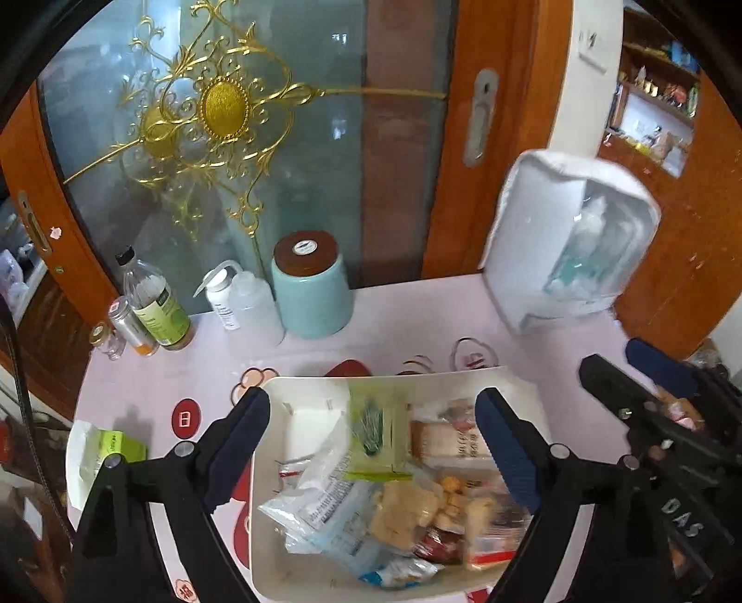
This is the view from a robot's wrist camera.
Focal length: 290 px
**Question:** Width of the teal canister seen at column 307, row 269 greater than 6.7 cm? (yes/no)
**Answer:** Yes.

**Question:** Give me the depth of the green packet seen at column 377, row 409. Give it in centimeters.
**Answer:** Around 31.5 cm.

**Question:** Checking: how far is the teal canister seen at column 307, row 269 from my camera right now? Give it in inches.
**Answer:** Looks like 13.8 in.

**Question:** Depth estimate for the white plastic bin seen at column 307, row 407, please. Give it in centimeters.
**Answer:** That's 35.2 cm.

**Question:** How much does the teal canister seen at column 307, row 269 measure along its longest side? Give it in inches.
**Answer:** I'd say 6.3 in.

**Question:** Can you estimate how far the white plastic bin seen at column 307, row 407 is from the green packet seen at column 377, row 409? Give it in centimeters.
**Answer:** Best guess: 9.7 cm.

